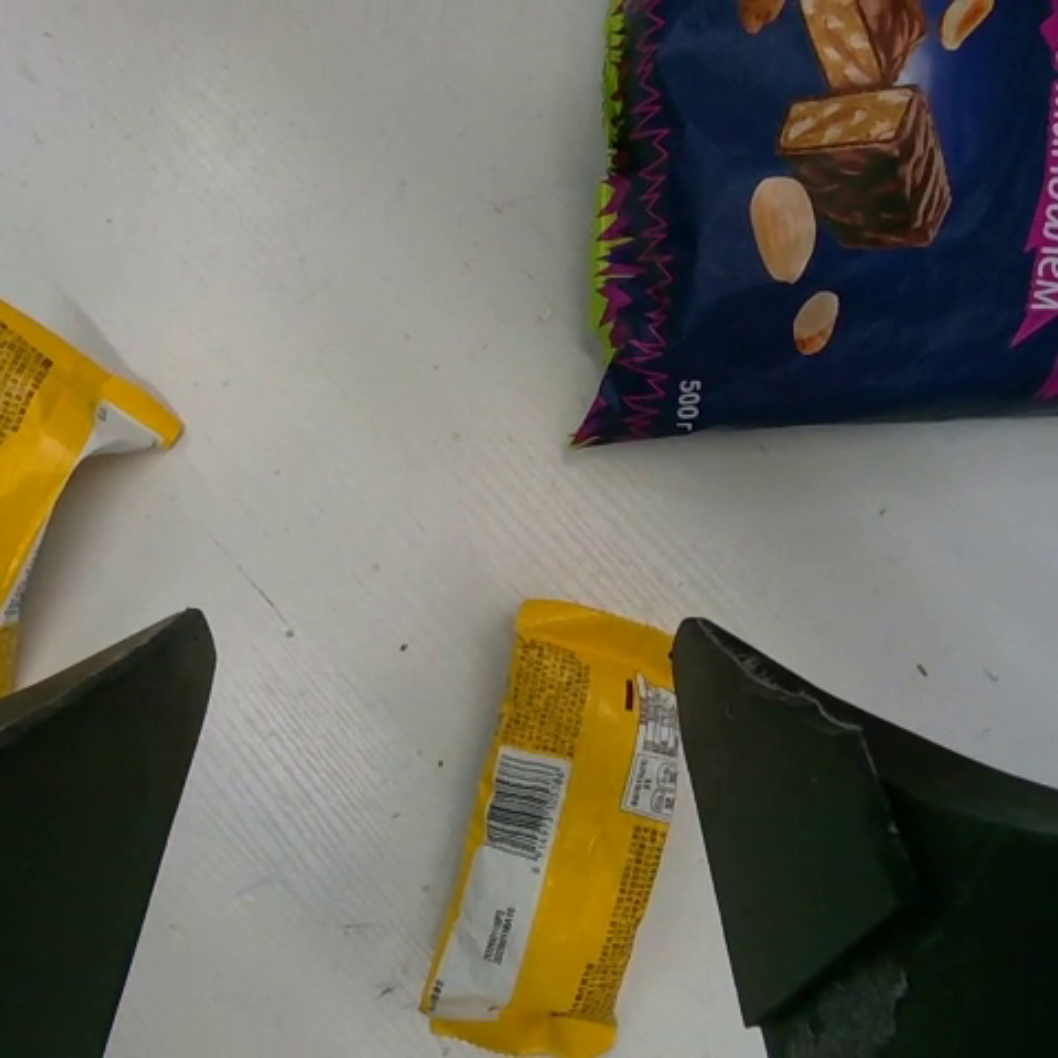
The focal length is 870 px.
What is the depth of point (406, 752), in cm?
27.4
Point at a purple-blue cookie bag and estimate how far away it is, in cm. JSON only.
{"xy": [918, 199], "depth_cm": 22.4}
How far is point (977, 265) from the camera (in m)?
0.230
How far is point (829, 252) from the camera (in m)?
0.229
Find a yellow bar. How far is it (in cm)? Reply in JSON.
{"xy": [576, 862], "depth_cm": 24.5}
